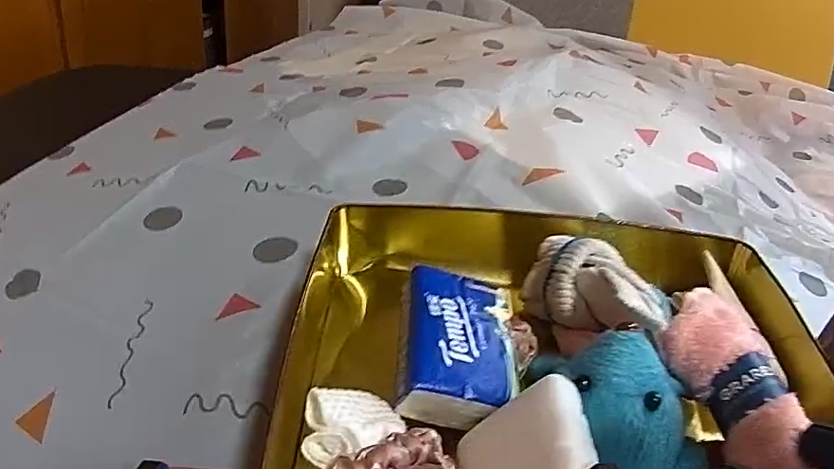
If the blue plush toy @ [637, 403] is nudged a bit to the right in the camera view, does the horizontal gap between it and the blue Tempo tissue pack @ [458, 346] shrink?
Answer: no
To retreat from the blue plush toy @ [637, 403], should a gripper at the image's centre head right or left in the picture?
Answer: left
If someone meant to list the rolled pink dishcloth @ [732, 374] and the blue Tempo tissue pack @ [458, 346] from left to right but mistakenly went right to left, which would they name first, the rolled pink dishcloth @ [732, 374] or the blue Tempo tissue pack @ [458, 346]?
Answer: the rolled pink dishcloth
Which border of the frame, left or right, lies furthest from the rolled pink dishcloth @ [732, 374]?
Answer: left
